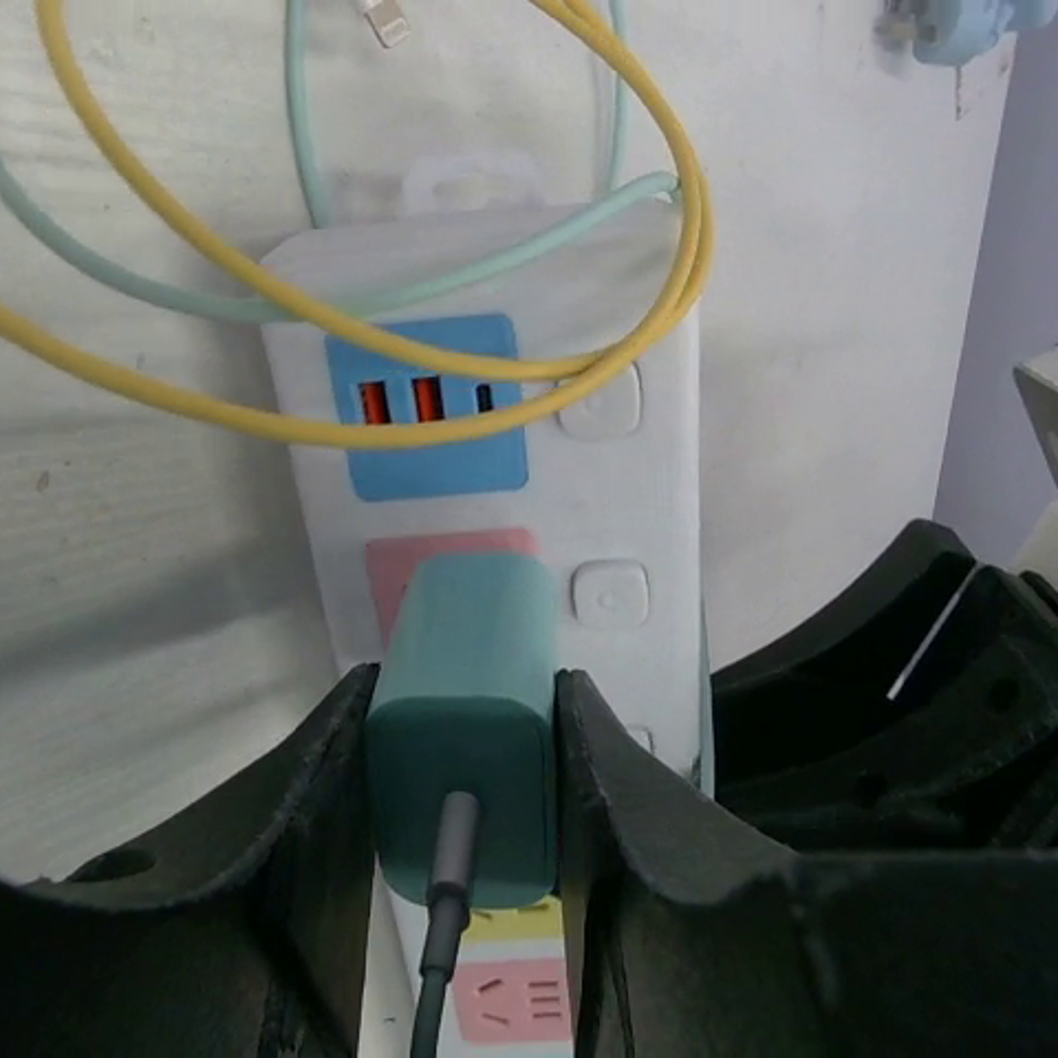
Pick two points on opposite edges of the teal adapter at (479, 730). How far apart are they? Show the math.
True size ≈ 2.5 cm
Edges: (366, 730), (552, 730)
Size in the image = 552 - 366 = 186 px
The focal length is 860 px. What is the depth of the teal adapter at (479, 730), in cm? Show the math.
Depth = focal length * true size / size in the image = 860 * 2.5 / 186 = 11.6 cm
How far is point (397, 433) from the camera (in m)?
0.136
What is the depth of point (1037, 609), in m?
0.181
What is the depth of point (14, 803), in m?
0.155
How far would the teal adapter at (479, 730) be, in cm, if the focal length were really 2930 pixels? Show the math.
Depth = focal length * true size / size in the image = 2930 * 2.5 / 186 = 39.4 cm
